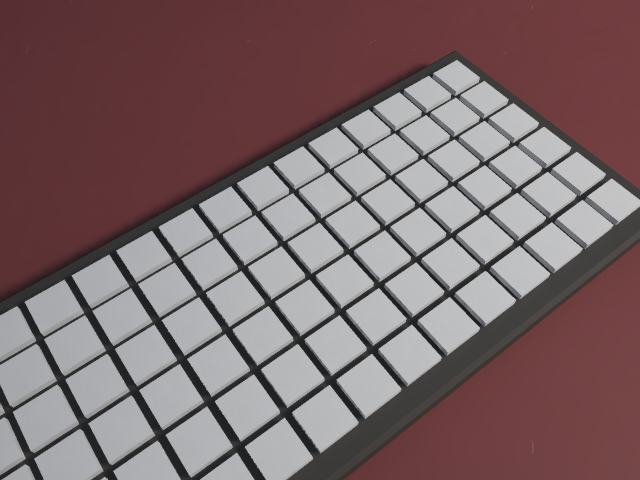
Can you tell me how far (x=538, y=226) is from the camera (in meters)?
0.24

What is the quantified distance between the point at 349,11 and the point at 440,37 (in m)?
0.06

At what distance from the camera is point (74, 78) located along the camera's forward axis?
0.32m

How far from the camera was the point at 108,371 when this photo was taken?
0.683 ft

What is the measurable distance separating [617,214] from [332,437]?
0.15 metres

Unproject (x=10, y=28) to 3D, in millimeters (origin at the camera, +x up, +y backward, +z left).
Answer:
(121, -338, 178)

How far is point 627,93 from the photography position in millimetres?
305

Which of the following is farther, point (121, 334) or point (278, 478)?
point (121, 334)

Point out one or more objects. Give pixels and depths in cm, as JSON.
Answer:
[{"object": "keyboard", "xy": [311, 294], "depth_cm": 22.4}]

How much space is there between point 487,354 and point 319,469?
7.3 cm

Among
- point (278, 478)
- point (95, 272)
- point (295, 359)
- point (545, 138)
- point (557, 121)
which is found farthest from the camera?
point (557, 121)

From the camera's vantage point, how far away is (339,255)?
0.24 meters

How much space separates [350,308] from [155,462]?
8.5 centimetres

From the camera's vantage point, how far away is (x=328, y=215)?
0.812 feet

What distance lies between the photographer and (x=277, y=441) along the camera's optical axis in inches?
7.66

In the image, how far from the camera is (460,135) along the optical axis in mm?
272

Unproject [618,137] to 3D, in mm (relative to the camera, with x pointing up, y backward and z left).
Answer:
(50, -289, -146)

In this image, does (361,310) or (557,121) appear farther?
(557,121)
